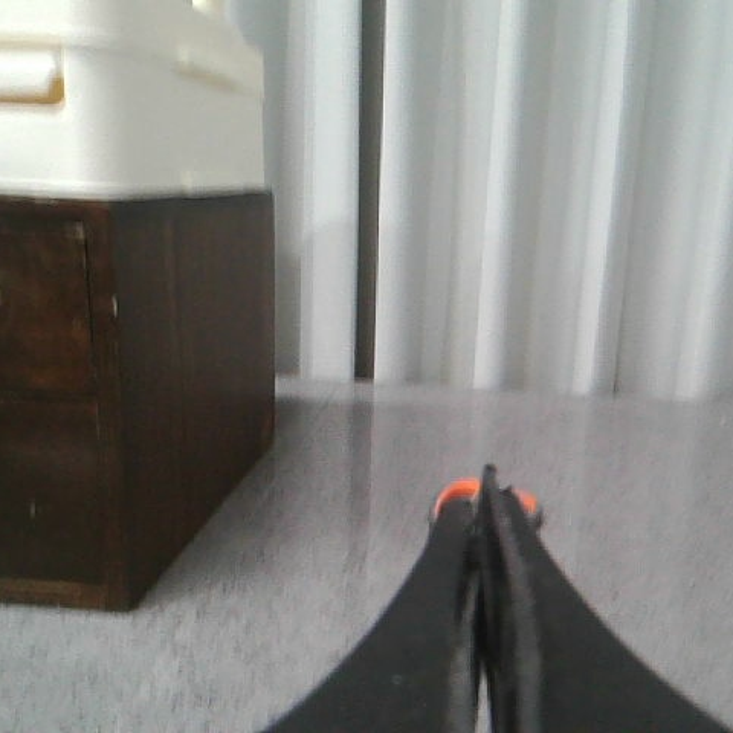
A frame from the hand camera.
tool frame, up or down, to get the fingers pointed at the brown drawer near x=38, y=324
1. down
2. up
1
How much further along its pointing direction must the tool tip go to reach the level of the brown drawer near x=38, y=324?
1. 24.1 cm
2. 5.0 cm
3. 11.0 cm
1
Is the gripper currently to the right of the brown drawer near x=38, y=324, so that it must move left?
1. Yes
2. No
1
